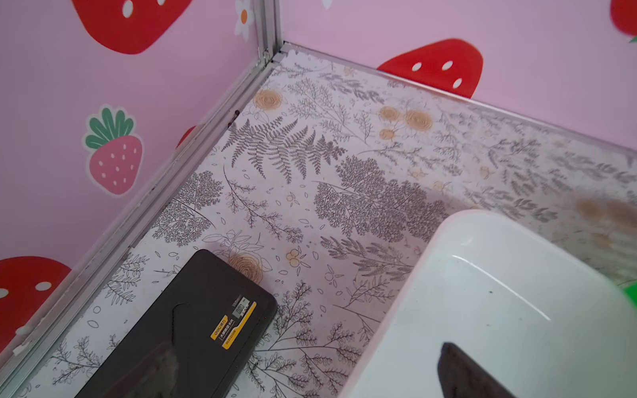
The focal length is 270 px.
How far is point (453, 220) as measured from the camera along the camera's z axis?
23.0 centimetres

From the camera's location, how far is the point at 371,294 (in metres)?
0.26

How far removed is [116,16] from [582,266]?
449 millimetres

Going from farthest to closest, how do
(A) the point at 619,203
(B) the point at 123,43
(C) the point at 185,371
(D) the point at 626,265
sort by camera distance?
(A) the point at 619,203, (D) the point at 626,265, (B) the point at 123,43, (C) the point at 185,371

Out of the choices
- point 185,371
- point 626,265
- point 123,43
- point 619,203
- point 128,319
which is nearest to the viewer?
point 185,371

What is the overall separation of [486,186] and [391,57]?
24.8 centimetres

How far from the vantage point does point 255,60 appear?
0.48 metres

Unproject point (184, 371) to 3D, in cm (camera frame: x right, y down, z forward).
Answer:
(-10.2, 12.2, 19.5)

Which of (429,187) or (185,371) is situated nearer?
(185,371)

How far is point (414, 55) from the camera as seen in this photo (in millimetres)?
433

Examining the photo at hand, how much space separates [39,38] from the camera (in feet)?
0.65

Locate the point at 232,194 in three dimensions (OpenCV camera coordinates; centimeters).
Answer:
(-10.0, -0.4, 30.6)

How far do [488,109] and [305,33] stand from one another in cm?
31.8

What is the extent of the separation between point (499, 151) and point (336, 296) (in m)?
0.29

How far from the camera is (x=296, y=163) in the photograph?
1.097 feet

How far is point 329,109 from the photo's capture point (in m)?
0.39

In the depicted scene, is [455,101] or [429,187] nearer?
[429,187]

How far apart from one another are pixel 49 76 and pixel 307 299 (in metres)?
0.28

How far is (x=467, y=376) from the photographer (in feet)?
0.25

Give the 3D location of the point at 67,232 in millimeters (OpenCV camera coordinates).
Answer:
(-257, 32, 263)

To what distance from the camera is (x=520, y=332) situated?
0.25 m

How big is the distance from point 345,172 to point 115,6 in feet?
0.89

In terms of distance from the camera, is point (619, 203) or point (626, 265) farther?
point (619, 203)
